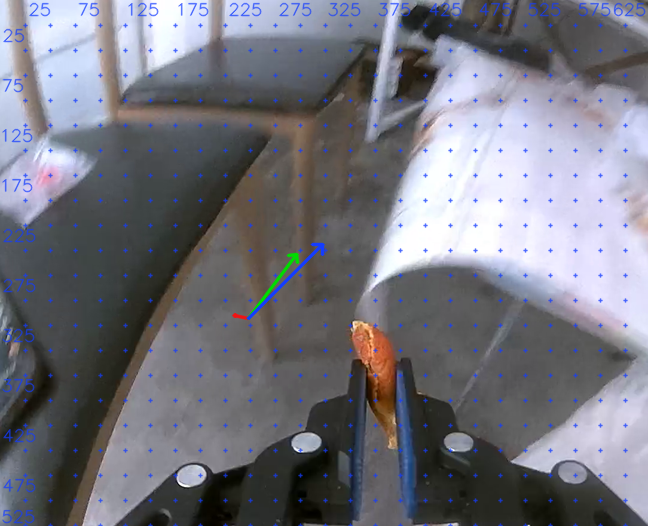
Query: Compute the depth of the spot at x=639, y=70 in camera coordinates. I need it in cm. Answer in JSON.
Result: {"answer_cm": 115.4}
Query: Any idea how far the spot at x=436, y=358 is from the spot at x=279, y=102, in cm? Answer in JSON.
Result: {"answer_cm": 51.8}
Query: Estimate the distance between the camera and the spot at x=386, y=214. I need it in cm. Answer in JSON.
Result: {"answer_cm": 94.4}
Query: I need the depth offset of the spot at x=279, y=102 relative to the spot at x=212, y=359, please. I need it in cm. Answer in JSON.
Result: {"answer_cm": -20.1}
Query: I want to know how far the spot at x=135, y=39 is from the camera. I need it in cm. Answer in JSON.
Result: {"answer_cm": 103.3}
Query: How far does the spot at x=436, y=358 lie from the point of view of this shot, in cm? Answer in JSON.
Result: {"answer_cm": 65.3}
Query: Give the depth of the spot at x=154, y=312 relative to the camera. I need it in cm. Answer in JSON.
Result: {"answer_cm": 21.6}
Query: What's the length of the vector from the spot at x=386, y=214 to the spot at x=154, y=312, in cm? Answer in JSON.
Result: {"answer_cm": 79.3}
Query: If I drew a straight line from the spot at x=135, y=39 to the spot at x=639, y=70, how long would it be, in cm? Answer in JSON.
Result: {"answer_cm": 228.1}
